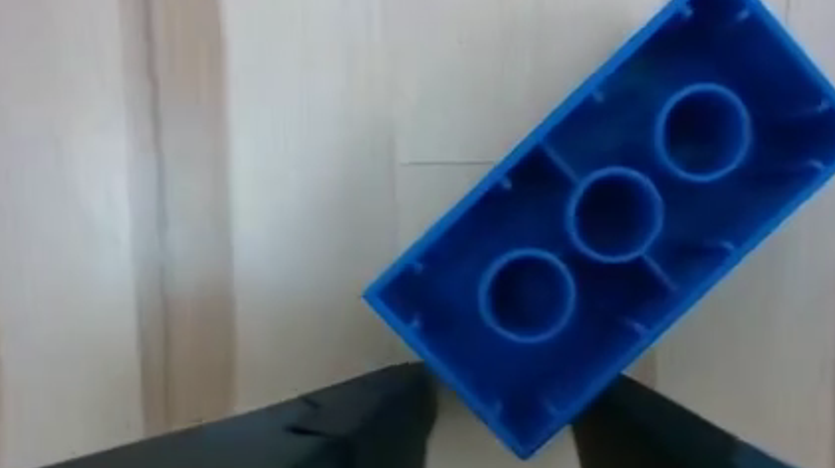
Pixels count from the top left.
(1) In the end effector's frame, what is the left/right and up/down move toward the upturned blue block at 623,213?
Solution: 13 mm to the right, 36 mm up
